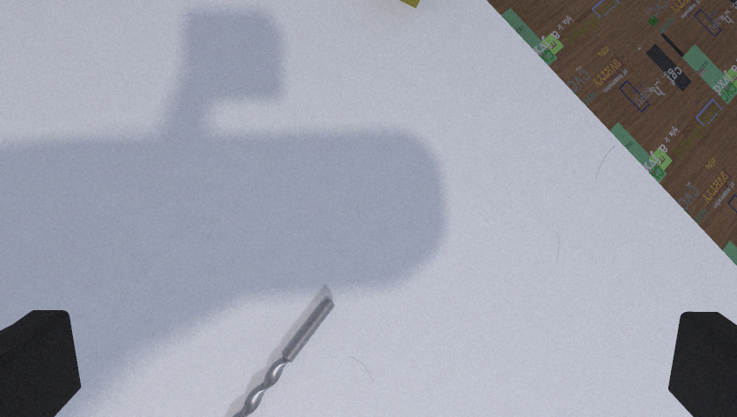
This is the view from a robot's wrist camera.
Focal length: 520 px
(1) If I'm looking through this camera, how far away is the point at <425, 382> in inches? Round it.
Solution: 10 in
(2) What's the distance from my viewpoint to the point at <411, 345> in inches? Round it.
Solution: 10 in
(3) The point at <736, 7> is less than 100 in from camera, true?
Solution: yes
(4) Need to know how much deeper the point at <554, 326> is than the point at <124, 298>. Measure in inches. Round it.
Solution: 2 in
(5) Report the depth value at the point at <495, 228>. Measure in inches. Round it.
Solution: 12 in
